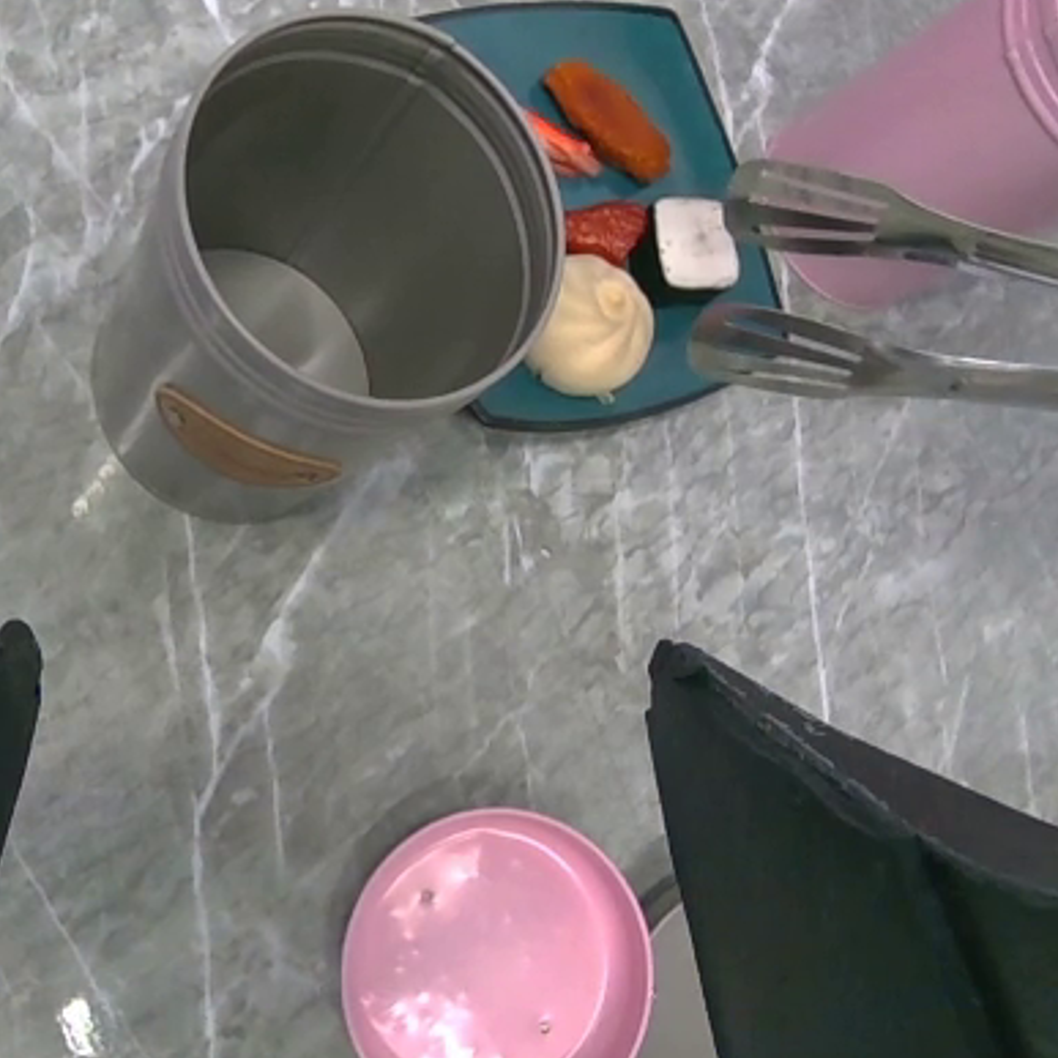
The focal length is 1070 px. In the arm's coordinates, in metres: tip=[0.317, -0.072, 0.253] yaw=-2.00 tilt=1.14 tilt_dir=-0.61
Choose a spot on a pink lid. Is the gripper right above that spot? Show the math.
Pink lid: pixel (498, 952)
Spot straight below the gripper: (115, 728)
Gap right in the image ≈ 0.143 m
Gap up in the image ≈ -0.077 m
Image right, in the arm's axes = (cos(yaw), sin(yaw)) = (cos(-2.00), sin(-2.00)) = (-0.416, -0.909)
Image up, in the arm's axes = (-sin(yaw), cos(yaw)) = (0.909, -0.416)
Move = gap right × image right + gap up × image up = 0.143 × (-0.416, -0.909) + (-0.077) × (0.909, -0.416) = (-0.129, -0.098) m
Goal = tip + move = (0.317, -0.072) + (-0.129, -0.098) = (0.188, -0.170) m
Distance to move = √((-0.129)² + (-0.098)²) = 0.162 m
Lined up (within 0.02 m)? 0.162 ≥ 0.02, so no
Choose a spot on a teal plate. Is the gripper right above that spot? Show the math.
Teal plate: pixel (638, 42)
Spot straight below the gripper: (115, 728)
Gap right in the image ≈ 0.212 m
Gap up in the image ≈ 0.318 m
Image right, in the arm's axes = (cos(yaw), sin(yaw)) = (cos(-2.00), sin(-2.00)) = (-0.416, -0.909)
Image up, in the arm's axes = (-sin(yaw), cos(yaw)) = (0.909, -0.416)
Move = gap right × image right + gap up × image up = 0.212 × (-0.416, -0.909) + 0.318 × (0.909, -0.416) = (0.201, -0.325) m
Goal = tip + move = (0.317, -0.072) + (0.201, -0.325) = (0.518, -0.397) m
Distance to move = √(0.201² + (-0.325)²) = 0.382 m
Lined up (within 0.02 m)? 0.382 ≥ 0.02, so no
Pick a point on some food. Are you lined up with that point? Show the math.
Food: pixel (600, 110)
Spot straight below the gripper: (115, 728)
Gap right in the image ≈ 0.184 m
Gap up in the image ≈ 0.270 m
Image right, in the arm's axes = (cos(yaw), sin(yaw)) = (cos(-2.00), sin(-2.00)) = (-0.416, -0.909)
Image up, in the arm's axes = (-sin(yaw), cos(yaw)) = (0.909, -0.416)
Move = gap right × image right + gap up × image up = 0.184 × (-0.416, -0.909) + 0.270 × (0.909, -0.416) = (0.169, -0.280) m
Goal = tip + move = (0.317, -0.072) + (0.169, -0.280) = (0.486, -0.352) m
Distance to move = √(0.169² + (-0.280)²) = 0.327 m
Lined up (within 0.02 m)? 0.327 ≥ 0.02, so no
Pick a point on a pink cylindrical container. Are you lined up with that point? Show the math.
Pink cylindrical container: pixel (952, 105)
Spot straight below the gripper: (115, 728)
Gap right in the image ≈ 0.294 m
Gap up in the image ≈ 0.248 m
Image right, in the arm's axes = (cos(yaw), sin(yaw)) = (cos(-2.00), sin(-2.00)) = (-0.416, -0.909)
Image up, in the arm's axes = (-sin(yaw), cos(yaw)) = (0.909, -0.416)
Move = gap right × image right + gap up × image up = 0.294 × (-0.416, -0.909) + 0.248 × (0.909, -0.416) = (0.103, -0.370) m
Goal = tip + move = (0.317, -0.072) + (0.103, -0.370) = (0.420, -0.442) m
Distance to move = √(0.103² + (-0.370)²) = 0.384 m
Lined up (within 0.02 m)? 0.384 ≥ 0.02, so no
